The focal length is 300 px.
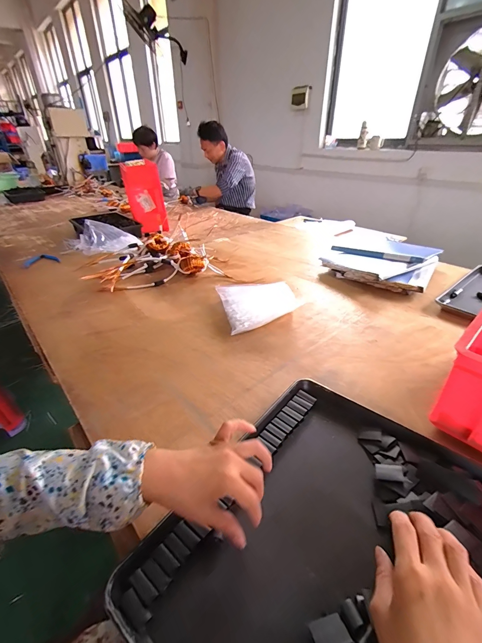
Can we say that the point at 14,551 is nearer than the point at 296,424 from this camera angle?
No

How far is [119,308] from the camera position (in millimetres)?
823

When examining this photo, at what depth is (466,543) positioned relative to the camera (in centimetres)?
31.0

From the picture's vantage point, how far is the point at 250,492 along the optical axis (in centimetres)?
32.0

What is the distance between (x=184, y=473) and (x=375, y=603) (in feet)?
0.675

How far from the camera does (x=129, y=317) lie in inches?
30.70

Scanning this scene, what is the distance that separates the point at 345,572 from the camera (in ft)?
1.046

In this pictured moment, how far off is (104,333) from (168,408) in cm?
31.1

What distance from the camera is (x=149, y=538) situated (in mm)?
335

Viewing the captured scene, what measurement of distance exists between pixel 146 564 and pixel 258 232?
136.0cm

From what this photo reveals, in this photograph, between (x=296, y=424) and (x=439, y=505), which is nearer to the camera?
(x=439, y=505)

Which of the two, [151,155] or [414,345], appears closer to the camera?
[414,345]

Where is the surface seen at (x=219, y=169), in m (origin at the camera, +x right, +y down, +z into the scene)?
(-0.154, -1.078, 2.118)

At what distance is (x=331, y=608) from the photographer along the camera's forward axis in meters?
0.292

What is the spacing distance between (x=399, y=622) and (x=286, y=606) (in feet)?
0.372

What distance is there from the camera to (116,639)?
1.274 ft

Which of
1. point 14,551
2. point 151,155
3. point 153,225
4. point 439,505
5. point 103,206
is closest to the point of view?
point 439,505

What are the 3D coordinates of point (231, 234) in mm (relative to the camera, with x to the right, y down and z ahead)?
(-48, -428, 1469)

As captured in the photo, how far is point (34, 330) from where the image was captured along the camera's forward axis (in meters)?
0.740

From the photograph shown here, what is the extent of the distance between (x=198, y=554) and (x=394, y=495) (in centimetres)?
24.9

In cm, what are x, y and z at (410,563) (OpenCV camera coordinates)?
(14.6, 20.8, 25.7)

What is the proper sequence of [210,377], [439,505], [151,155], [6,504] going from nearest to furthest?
1. [6,504]
2. [439,505]
3. [210,377]
4. [151,155]

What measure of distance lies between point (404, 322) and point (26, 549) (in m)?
1.310
